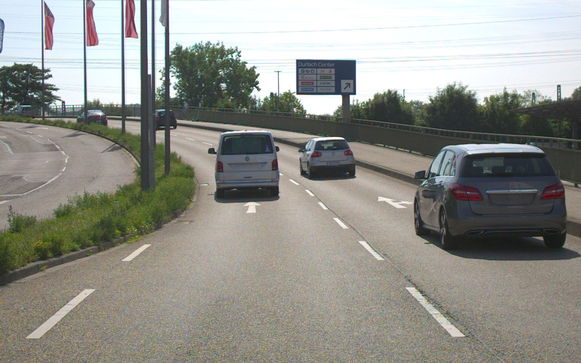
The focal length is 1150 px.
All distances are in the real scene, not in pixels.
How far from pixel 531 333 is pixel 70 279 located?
5.26 metres

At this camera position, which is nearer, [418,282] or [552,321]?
[552,321]

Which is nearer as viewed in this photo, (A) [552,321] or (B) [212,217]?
(A) [552,321]

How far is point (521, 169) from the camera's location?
15.4 m

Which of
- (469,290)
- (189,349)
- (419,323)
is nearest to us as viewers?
(189,349)

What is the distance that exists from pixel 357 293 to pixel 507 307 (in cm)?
153

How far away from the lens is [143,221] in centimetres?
1987

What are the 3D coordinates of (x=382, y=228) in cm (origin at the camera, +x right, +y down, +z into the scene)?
(151, 76, 1885)

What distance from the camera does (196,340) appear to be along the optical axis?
871 centimetres

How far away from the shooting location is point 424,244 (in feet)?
53.4

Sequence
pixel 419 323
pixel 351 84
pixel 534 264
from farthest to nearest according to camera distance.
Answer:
pixel 351 84
pixel 534 264
pixel 419 323

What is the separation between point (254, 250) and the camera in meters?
15.2

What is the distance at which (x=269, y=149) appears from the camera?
106ft

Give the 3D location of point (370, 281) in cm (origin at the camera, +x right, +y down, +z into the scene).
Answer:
(84, 105, 1213)

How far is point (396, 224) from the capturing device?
19695 mm

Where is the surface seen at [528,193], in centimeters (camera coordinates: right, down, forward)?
(321, 16, 1545)

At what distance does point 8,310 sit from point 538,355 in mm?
4639

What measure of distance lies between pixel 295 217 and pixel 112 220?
17.3 ft

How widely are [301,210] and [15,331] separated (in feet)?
49.1

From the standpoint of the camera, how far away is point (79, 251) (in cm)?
1496

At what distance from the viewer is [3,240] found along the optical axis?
42.5 ft

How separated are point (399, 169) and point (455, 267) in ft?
87.8

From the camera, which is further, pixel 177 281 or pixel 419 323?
pixel 177 281
